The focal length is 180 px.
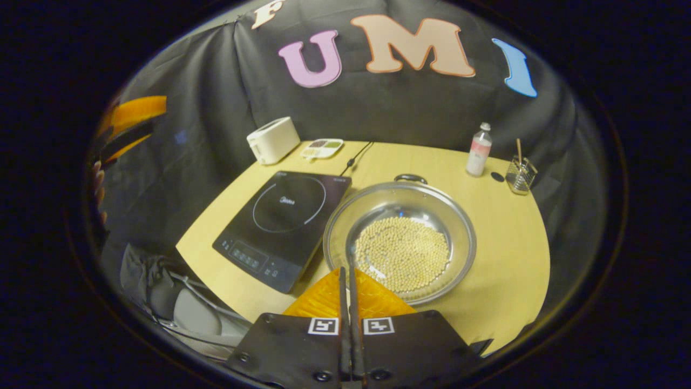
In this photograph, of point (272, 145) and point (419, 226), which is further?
point (272, 145)

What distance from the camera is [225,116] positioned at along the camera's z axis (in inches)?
22.64

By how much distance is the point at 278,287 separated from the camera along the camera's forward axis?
8.82 inches

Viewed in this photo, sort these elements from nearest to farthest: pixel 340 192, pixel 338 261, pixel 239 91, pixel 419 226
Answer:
pixel 338 261, pixel 419 226, pixel 340 192, pixel 239 91

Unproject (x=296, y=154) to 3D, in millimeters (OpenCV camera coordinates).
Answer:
(-212, -216, 692)

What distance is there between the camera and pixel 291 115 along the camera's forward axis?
0.65m

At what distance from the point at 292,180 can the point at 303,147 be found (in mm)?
361

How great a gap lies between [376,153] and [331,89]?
336 millimetres

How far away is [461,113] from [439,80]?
15.6 cm

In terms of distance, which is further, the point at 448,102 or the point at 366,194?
the point at 448,102

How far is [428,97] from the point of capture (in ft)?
1.45

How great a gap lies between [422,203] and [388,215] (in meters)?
0.08

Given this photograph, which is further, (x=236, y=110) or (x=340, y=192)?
(x=236, y=110)

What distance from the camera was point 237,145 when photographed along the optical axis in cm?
71.2

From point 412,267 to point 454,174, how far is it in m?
0.37

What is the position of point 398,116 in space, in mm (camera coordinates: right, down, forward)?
(191, -346, 552)

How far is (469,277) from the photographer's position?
0.773 feet

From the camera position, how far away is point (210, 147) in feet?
1.94

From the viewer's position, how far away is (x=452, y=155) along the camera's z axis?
0.56 meters

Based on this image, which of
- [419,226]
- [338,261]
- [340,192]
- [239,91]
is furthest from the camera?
[239,91]

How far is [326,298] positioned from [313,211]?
27.0 cm

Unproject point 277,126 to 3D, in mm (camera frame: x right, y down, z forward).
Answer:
(-265, -316, 576)

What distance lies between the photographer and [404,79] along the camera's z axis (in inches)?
16.58
